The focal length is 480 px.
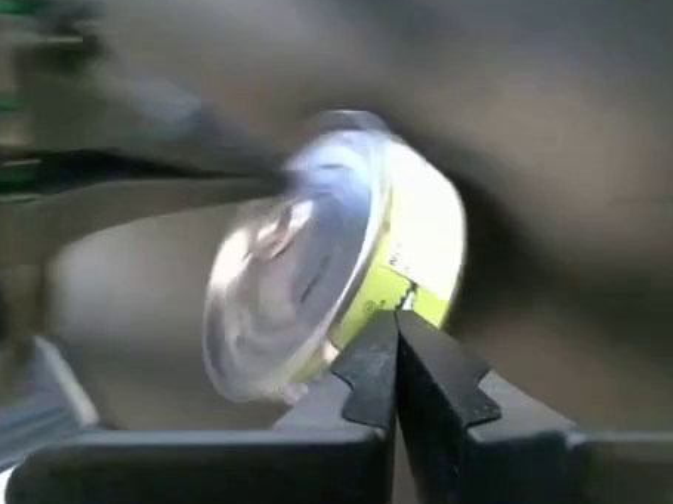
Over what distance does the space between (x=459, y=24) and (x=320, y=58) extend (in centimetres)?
6.1

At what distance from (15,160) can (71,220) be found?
25mm

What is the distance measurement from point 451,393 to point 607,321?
0.325 ft

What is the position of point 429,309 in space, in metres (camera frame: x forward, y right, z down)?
(0.138, 0.027, 0.017)

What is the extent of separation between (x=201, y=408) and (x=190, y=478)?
254 millimetres

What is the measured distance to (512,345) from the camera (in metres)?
0.16

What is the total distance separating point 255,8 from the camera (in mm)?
218

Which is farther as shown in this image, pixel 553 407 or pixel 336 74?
pixel 336 74

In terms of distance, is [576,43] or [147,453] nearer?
[147,453]

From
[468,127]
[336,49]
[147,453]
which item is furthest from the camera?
[336,49]

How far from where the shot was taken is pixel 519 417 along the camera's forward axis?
0.196 ft

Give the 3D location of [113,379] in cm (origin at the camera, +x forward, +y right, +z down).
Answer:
(33.0, -15.2, 8.7)

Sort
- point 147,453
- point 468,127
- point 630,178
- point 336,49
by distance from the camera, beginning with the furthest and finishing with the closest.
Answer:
point 336,49 → point 468,127 → point 630,178 → point 147,453

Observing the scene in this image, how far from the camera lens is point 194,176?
161 mm

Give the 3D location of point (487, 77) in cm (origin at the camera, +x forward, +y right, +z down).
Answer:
(15.6, 5.0, -5.8)

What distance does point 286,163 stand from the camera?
17.2cm

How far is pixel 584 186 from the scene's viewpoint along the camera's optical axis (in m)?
0.14

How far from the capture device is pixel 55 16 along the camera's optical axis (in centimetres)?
13.6

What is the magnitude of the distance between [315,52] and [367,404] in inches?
6.72

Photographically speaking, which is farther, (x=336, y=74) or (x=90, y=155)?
(x=336, y=74)

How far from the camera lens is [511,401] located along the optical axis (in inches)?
2.51

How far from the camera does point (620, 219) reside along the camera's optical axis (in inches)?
5.36

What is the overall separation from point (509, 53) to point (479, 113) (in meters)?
0.02
